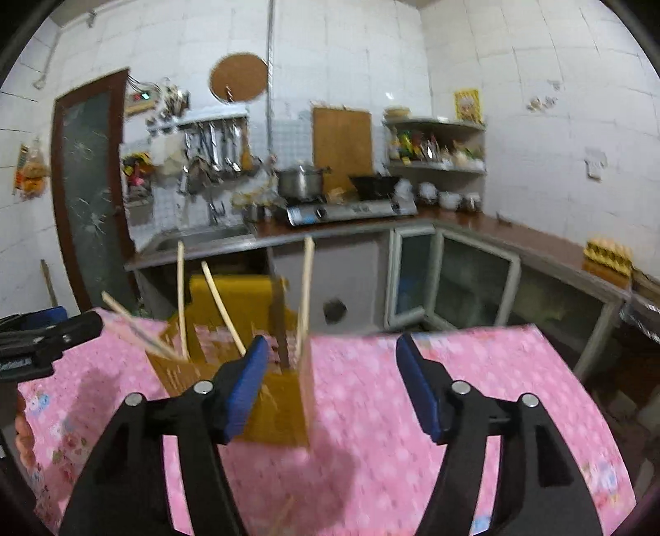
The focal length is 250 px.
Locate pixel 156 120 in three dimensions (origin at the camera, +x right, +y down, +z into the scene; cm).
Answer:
(-96.8, -83.5, 97.1)

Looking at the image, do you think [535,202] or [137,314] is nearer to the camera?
[137,314]

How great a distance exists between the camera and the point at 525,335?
0.359 meters

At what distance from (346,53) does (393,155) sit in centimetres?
85.0

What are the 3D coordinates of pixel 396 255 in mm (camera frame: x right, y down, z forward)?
(337, -77, 1276)

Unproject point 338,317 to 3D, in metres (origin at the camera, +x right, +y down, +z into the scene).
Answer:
(0.038, 0.250, 1.345)

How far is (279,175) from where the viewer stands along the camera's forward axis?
1.187 m

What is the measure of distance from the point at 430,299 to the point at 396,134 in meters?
1.166

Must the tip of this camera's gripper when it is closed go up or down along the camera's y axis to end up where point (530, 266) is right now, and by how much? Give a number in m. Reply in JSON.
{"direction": "up", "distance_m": 0.056}

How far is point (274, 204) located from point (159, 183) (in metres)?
0.725

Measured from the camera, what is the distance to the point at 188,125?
107.1 centimetres

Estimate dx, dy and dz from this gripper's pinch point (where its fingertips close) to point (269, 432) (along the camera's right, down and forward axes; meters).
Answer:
(-0.062, 0.122, 0.079)

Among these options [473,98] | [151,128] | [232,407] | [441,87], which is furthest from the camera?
[441,87]

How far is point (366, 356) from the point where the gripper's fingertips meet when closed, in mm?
253

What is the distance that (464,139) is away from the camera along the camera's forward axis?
1472 mm

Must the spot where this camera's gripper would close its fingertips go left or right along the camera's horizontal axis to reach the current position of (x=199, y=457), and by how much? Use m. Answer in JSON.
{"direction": "left", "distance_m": 0.033}

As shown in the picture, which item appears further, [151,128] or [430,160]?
[430,160]

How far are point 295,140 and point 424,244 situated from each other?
0.990m

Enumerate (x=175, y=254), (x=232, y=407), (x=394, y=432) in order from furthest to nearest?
(x=175, y=254), (x=394, y=432), (x=232, y=407)

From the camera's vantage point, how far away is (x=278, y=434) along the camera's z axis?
209 millimetres

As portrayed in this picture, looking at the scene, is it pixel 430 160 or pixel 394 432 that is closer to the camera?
pixel 394 432

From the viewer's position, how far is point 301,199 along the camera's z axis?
3.934ft

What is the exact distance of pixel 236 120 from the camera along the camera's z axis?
1.184 metres

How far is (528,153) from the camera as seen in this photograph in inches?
42.73

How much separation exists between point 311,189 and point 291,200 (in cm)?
11.7

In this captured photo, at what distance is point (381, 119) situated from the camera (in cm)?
157.7

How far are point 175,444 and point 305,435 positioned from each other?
163 millimetres
